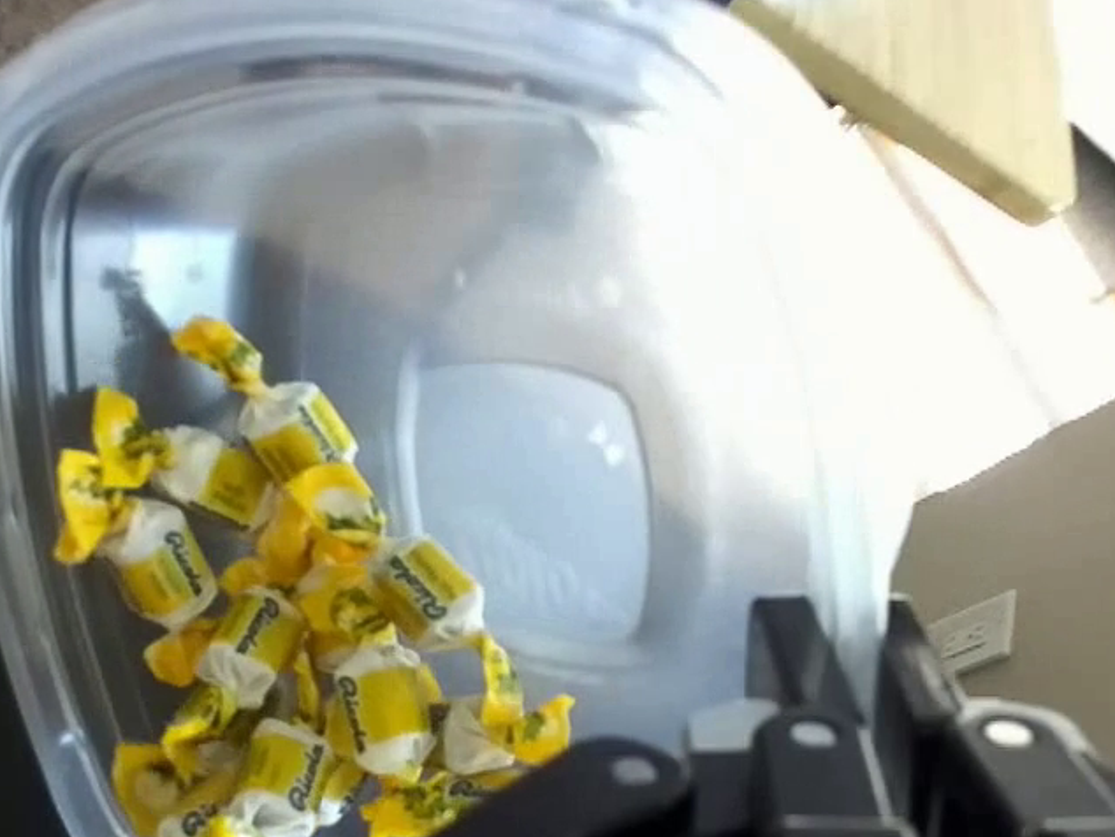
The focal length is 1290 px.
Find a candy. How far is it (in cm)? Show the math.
Location: (428, 589)
Endpoints: (380, 546), (467, 637)
Span in pixels = sqrt((467 - 380)^2 + (637 - 546)^2) = 126 px
True span ≈ 2.0 cm
Depth = focal length * true span / span in pixels = 1290 * 2.0 / 126 = 20.5 cm
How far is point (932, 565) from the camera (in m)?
1.431
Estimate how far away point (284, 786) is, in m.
0.201
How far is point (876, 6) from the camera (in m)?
0.544
